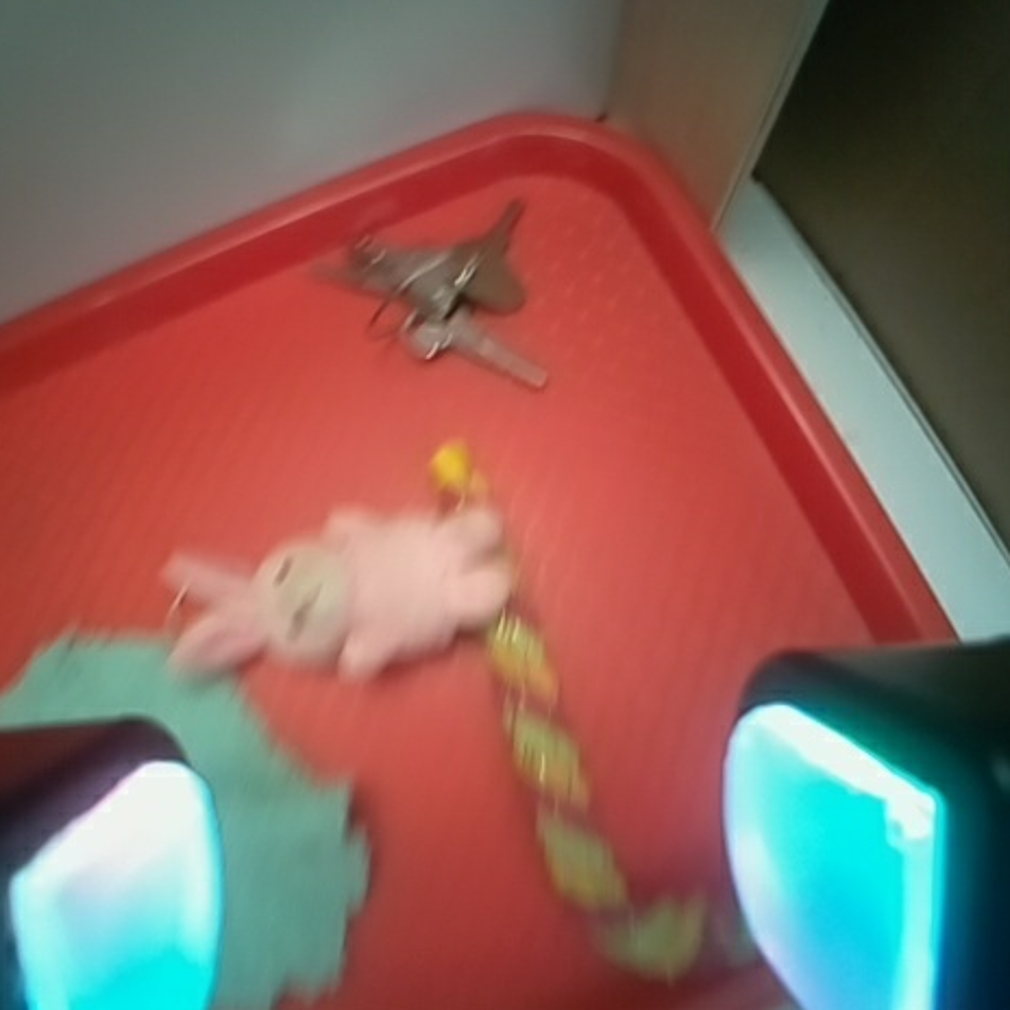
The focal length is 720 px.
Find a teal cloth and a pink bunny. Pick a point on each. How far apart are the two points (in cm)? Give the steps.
Teal cloth: at (297, 867), depth ≈ 20.9 cm
Pink bunny: at (368, 595), depth ≈ 20.4 cm
Gap across the image ≈ 8.5 cm
Depth gap = 20.9 - 20.4 = 0.5 cm
Straight-line distance = sqrt(gap across the image^2 + depth gap^2) = sqrt(8.5^2 + 0.5^2) = 8.5 cm
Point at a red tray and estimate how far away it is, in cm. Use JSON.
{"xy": [199, 401], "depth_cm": 26.0}
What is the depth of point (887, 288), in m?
0.246
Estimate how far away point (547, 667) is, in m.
0.228
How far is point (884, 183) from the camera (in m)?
0.227
